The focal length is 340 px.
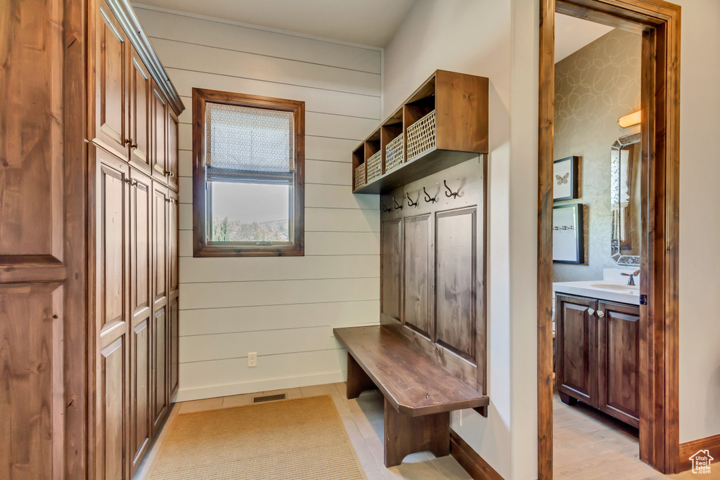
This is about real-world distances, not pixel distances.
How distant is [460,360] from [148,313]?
5.69 feet

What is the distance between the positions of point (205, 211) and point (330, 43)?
179 centimetres

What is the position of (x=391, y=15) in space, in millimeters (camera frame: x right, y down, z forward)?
(248, -1739, 2670)

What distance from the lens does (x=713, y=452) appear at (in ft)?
6.27

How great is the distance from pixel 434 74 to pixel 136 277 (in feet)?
5.80

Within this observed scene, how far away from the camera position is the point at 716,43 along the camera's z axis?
194 cm

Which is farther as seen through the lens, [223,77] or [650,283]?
[223,77]

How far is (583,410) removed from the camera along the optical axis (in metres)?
2.51

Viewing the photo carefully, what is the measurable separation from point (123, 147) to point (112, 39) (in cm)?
43

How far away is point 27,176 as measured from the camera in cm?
120

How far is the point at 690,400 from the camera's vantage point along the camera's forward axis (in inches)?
73.7

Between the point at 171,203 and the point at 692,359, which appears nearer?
the point at 692,359

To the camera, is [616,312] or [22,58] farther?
[616,312]

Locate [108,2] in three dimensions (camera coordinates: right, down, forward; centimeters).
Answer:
(-100, -94, 136)

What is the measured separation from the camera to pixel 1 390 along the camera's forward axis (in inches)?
47.3

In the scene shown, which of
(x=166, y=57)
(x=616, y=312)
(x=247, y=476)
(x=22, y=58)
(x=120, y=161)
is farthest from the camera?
(x=166, y=57)

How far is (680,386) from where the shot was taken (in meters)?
1.85

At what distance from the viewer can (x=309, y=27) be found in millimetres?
2807

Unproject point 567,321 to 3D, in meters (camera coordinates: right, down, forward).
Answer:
(1.52, 0.60, 2.52)

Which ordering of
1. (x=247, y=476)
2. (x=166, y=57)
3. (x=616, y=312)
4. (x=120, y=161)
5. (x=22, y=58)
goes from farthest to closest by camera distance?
(x=166, y=57) → (x=616, y=312) → (x=247, y=476) → (x=120, y=161) → (x=22, y=58)

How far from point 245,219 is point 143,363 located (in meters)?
1.33

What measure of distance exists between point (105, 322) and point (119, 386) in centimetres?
34

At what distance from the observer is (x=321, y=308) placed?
2.97 meters
